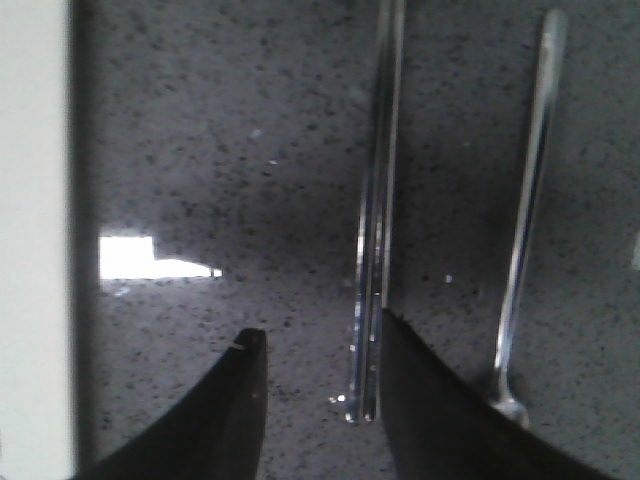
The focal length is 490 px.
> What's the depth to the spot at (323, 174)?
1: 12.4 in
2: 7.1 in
2
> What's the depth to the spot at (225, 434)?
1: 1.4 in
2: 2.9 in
2
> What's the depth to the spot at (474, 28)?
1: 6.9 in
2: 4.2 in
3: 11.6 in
1
